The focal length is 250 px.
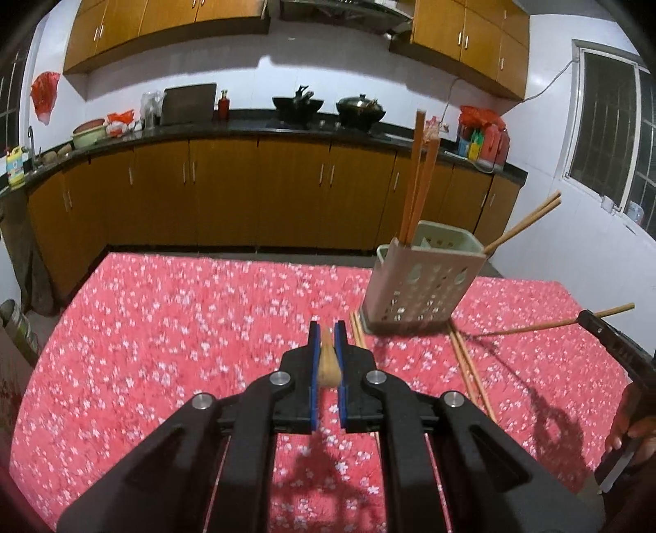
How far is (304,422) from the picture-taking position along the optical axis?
0.06m

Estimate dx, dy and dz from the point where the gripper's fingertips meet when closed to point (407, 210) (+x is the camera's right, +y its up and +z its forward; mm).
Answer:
(72, 86, 83)

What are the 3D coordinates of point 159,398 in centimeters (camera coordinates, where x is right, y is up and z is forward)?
(-18.2, -14.3, 20.2)

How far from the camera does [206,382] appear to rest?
0.776 feet

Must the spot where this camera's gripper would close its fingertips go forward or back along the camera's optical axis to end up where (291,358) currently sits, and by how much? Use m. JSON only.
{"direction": "back", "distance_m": 0.043}

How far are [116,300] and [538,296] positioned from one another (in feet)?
2.96

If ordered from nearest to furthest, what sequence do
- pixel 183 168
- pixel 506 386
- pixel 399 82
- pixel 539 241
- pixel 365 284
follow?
pixel 506 386 < pixel 365 284 < pixel 183 168 < pixel 539 241 < pixel 399 82

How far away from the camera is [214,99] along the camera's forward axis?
1360 millimetres

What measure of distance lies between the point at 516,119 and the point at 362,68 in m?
1.37

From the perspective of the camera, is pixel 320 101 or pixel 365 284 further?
pixel 320 101

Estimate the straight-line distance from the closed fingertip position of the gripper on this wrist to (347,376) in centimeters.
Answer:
5.4

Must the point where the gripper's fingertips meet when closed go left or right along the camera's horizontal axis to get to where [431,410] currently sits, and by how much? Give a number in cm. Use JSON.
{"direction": "right", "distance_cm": 3.2}

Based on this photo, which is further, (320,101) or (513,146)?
(513,146)

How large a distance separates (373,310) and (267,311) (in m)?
0.14

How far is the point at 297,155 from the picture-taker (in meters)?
1.24

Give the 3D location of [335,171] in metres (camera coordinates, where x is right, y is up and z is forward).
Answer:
(0.046, 0.530, 1.324)

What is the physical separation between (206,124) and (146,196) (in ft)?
1.90

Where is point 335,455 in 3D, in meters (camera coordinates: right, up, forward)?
(0.008, -0.183, 0.195)

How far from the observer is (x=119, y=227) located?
124.8 centimetres

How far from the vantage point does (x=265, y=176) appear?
1.28 m

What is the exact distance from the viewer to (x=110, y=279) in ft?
1.05

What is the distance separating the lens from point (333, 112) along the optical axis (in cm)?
159.9

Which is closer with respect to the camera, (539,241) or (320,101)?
(320,101)

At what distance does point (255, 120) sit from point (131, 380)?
166.5 cm

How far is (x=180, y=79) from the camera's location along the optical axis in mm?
1227

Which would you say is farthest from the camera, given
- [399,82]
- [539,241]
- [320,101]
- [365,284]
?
[399,82]

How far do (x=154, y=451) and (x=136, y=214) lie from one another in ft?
5.60
